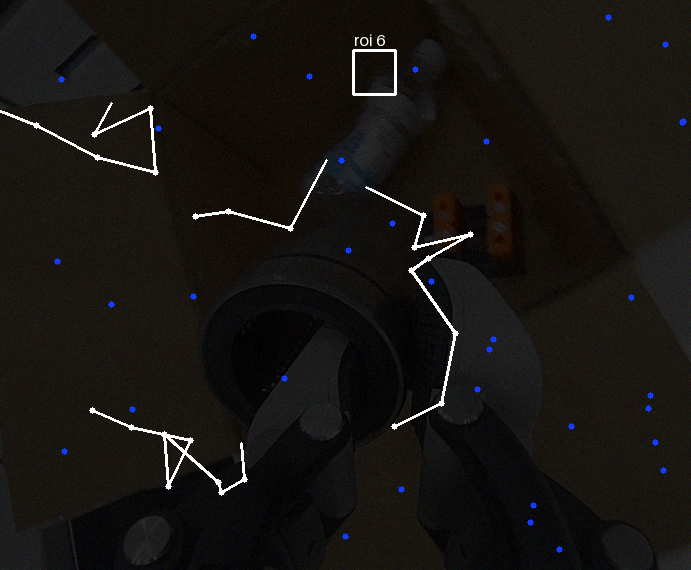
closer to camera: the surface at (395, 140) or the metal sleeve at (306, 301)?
metal sleeve at (306, 301)
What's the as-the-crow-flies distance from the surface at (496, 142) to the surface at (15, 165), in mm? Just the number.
368
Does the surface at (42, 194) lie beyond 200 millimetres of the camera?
Yes
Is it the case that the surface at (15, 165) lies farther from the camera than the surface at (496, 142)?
No
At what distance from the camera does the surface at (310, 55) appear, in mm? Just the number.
397
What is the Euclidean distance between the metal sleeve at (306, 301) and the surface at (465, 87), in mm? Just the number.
375
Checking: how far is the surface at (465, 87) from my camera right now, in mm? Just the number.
417
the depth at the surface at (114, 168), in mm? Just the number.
349
